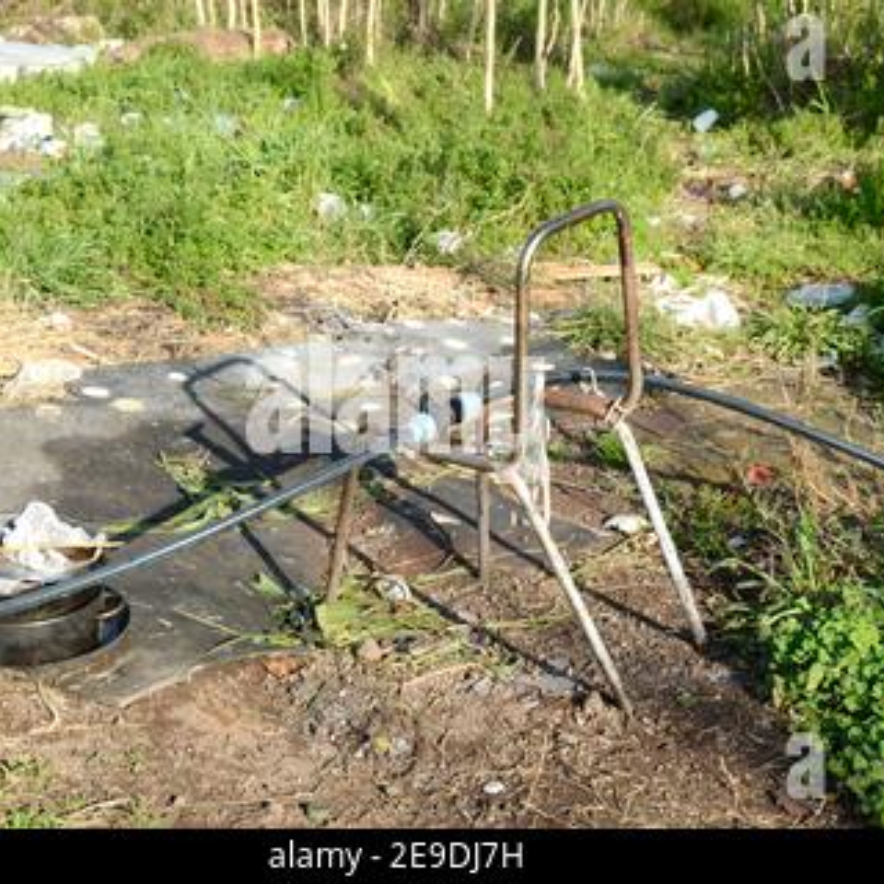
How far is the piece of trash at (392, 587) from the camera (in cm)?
373.8
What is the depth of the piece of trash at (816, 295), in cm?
584.0
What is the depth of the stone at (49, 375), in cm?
493.4
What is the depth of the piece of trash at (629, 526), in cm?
410.5
